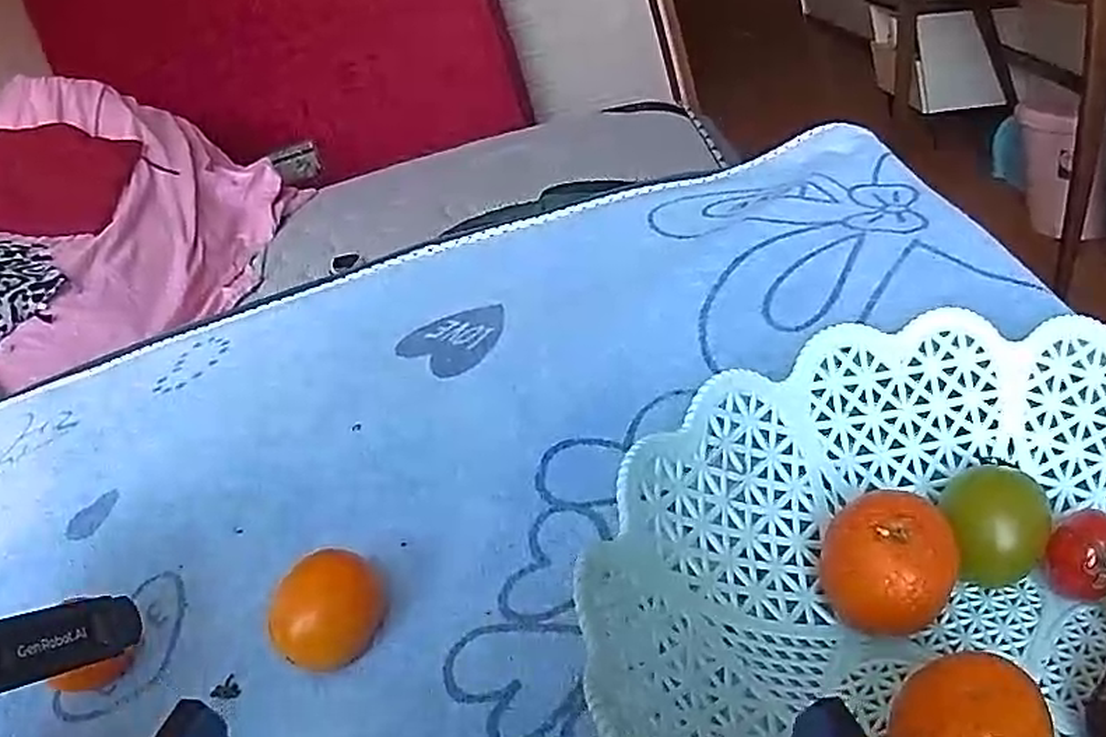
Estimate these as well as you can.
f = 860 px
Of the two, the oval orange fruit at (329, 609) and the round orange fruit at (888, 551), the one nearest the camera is the round orange fruit.
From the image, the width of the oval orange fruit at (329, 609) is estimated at 36mm.
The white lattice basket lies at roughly 209mm from the camera.
